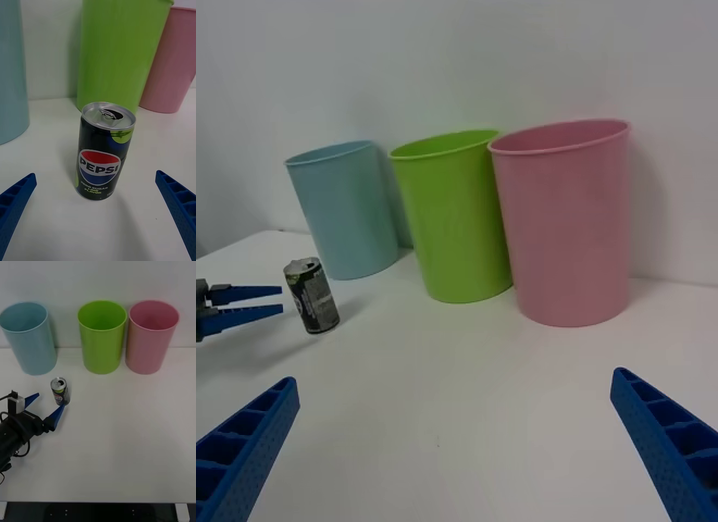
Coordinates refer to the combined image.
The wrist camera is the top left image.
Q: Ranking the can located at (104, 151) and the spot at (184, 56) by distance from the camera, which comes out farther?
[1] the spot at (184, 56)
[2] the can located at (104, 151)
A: 1
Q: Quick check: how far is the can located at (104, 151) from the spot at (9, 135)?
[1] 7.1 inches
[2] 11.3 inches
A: 1
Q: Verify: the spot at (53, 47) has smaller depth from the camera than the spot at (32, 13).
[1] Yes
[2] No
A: 2
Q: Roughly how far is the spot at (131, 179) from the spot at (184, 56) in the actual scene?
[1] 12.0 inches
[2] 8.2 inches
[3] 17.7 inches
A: 1
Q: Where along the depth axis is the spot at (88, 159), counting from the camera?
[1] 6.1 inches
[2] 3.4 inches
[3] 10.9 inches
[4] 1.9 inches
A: 1
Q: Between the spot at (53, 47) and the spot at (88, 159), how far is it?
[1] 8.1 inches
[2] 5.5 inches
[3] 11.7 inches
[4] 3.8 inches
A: 3
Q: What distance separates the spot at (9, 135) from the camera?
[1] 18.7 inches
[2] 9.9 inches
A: 2
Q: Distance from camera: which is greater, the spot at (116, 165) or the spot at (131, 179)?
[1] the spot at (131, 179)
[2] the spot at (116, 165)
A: 1
